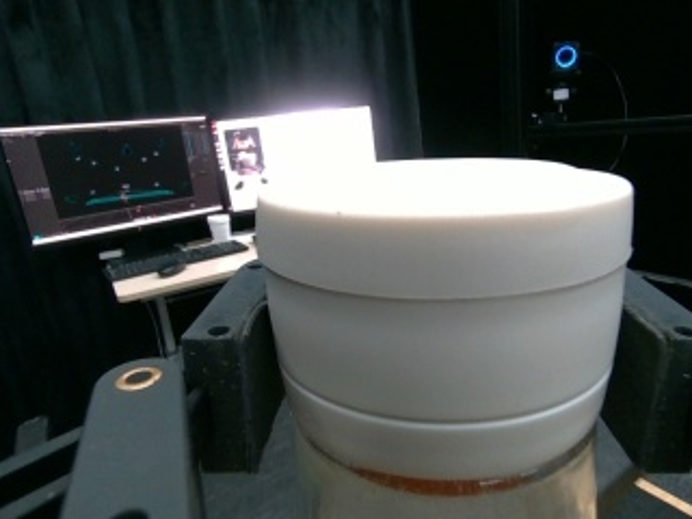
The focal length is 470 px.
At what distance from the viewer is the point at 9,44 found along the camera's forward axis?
1.545 metres

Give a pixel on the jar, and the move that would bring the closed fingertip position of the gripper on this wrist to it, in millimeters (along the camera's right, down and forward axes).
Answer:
[446,325], offset (-6, 0, -56)

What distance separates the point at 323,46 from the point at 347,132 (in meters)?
0.366

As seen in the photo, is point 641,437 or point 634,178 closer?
point 641,437

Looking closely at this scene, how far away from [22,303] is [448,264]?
6.482ft

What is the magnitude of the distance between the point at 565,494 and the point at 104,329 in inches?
77.69

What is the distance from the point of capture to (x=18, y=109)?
1.595 m

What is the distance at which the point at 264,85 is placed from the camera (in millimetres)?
1843

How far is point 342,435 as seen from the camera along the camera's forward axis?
0.067 m

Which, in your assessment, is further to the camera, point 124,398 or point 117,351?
point 117,351

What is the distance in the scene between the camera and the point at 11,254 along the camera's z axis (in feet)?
5.403

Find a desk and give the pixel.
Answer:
(187,277)

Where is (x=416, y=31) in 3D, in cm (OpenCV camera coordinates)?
(25.8, -83.5, 169.9)

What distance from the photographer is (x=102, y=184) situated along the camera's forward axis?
1.586 meters

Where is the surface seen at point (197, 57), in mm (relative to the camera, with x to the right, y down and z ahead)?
(-530, -729, 1728)

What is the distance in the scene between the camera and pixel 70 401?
5.859 feet

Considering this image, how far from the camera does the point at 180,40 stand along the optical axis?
1693 millimetres

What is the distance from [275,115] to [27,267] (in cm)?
101.0

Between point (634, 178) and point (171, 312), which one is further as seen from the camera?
point (171, 312)
